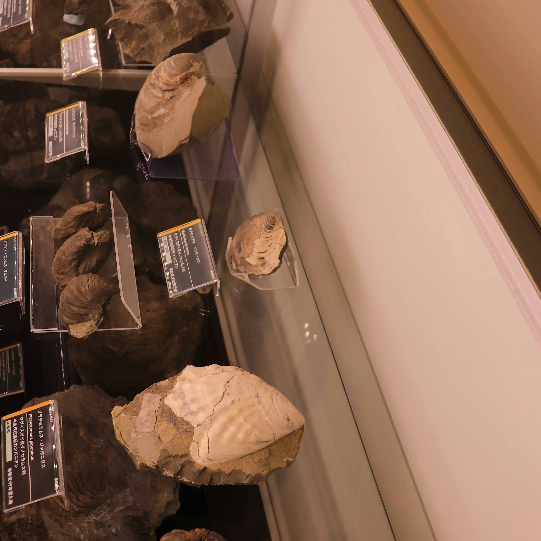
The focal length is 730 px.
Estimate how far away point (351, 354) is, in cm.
73.1
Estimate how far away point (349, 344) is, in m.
0.74
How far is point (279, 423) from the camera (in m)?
0.66
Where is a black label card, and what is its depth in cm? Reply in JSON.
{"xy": [31, 456], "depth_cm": 64.5}
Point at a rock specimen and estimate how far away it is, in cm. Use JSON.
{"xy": [210, 427], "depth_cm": 64.9}
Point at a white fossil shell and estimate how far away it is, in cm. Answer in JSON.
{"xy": [230, 412], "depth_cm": 65.5}
